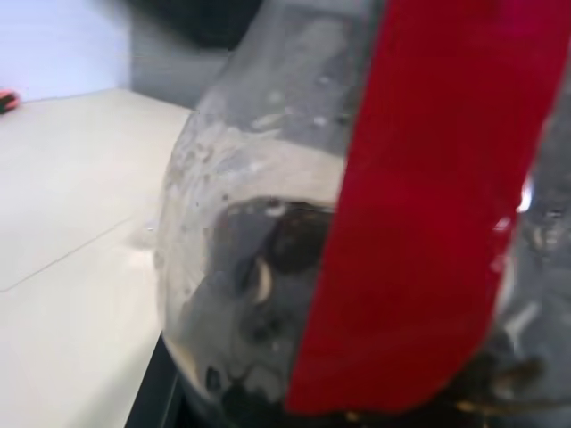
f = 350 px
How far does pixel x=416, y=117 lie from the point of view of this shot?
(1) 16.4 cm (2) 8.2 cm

(2) 8.2 cm

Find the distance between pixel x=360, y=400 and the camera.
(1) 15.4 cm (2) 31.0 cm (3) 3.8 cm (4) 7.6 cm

(4) 7.6 cm

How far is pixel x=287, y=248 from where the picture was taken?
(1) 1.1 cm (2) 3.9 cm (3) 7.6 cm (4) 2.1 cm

(3) 7.6 cm

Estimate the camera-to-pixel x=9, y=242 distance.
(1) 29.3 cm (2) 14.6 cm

(1) 29.3 cm

